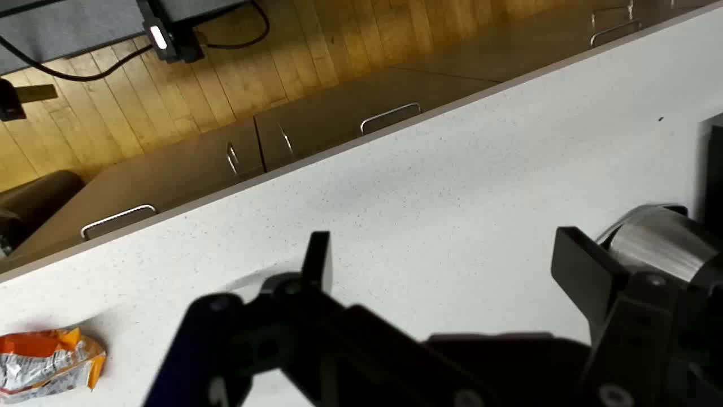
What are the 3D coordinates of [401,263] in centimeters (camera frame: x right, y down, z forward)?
(5.5, 8.7, 61.5)

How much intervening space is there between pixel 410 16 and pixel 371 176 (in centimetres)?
96.4

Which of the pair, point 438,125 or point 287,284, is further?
point 438,125

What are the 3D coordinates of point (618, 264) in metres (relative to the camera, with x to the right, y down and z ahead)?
(0.079, 0.019, 0.130)

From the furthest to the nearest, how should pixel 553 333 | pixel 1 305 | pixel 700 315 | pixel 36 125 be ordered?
pixel 36 125, pixel 553 333, pixel 1 305, pixel 700 315

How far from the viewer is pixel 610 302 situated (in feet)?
0.411

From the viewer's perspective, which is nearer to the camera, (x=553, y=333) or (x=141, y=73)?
(x=553, y=333)

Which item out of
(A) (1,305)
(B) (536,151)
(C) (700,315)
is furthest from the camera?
(B) (536,151)

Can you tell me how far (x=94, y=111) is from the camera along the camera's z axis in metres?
1.169

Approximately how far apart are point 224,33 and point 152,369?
954 mm

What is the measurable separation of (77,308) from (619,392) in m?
0.597

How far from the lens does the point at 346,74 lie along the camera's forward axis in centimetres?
132.7

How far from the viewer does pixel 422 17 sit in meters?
1.333

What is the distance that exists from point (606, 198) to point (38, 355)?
0.833 metres

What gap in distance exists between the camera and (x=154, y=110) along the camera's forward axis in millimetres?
1211

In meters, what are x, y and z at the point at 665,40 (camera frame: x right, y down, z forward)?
(0.437, -0.237, 0.602)

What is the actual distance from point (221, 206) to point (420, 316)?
354 mm

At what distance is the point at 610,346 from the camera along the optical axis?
8.5 centimetres

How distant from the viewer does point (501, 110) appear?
56.9 centimetres

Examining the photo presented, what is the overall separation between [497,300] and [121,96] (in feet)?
3.711

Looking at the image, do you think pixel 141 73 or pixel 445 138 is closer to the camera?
pixel 445 138

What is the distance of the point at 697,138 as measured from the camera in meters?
0.691

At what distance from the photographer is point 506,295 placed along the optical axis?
0.699 metres
